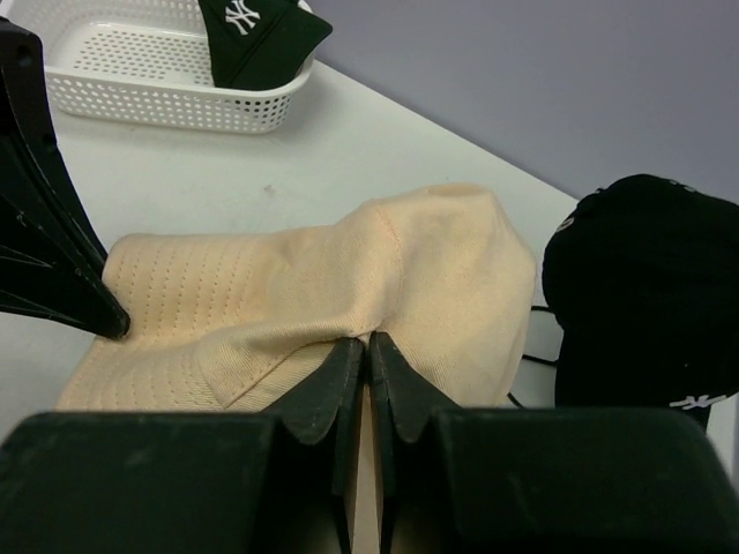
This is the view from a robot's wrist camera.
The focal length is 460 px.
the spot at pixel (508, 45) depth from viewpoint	56 cm.
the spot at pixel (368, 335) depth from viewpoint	14 cm.
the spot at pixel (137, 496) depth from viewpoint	3 cm.
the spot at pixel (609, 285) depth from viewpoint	33 cm.
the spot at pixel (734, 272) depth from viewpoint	29 cm.
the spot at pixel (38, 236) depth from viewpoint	17 cm.
